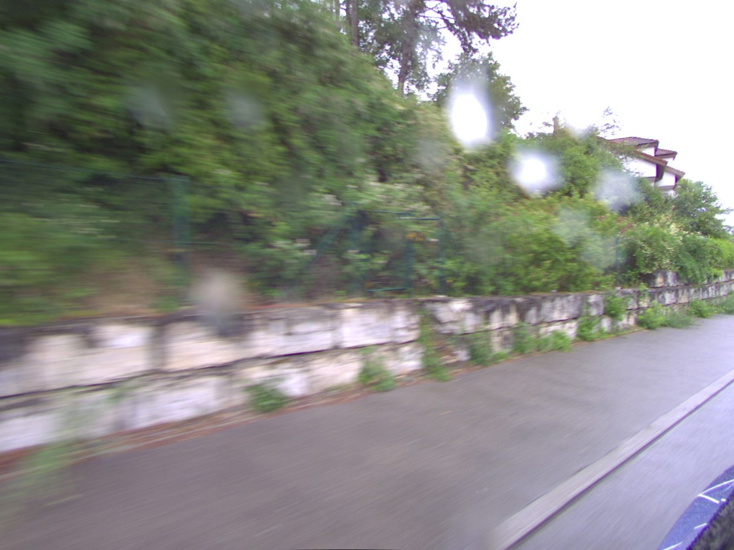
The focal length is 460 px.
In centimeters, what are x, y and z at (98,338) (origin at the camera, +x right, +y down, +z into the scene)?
(-211, 49, 350)

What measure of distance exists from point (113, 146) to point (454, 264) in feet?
16.3

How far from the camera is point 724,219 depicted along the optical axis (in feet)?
92.8

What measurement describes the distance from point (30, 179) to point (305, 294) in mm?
3276

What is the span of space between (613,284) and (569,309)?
4.78 meters

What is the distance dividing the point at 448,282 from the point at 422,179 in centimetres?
298

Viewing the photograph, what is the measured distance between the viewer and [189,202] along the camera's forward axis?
16.2 feet

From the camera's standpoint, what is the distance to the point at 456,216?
25.5 ft

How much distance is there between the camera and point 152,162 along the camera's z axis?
5.07 m

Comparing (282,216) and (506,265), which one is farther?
(506,265)

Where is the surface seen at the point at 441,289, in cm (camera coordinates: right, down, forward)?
(128, 24, 797)

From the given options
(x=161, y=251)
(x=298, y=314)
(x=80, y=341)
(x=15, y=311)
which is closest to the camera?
(x=80, y=341)

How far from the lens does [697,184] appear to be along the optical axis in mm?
28427

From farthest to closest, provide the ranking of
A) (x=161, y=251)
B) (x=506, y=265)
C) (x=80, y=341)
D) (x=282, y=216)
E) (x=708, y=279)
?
(x=708, y=279), (x=506, y=265), (x=282, y=216), (x=161, y=251), (x=80, y=341)

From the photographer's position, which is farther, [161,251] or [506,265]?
[506,265]

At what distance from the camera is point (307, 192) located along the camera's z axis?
6.58 m

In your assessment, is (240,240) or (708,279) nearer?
(240,240)

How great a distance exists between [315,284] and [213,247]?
1.44 meters

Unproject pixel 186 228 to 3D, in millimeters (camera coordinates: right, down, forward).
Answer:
(-2305, -569, 5707)

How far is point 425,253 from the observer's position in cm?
821

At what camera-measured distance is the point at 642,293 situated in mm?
11933

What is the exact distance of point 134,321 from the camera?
3682mm

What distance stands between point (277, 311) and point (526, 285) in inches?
255
